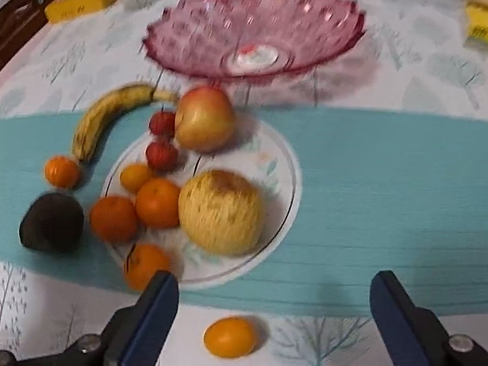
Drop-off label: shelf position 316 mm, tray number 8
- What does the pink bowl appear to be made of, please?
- Glass or clear plastic
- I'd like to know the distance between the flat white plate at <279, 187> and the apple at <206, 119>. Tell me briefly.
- Just about 92 millimeters.
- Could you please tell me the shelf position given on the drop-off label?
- The shelf position on the label is 316 mm.
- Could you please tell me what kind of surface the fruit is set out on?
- A table with a patterned cloth
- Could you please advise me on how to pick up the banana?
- Grip it gently around the middle so that it doesn't bruise.
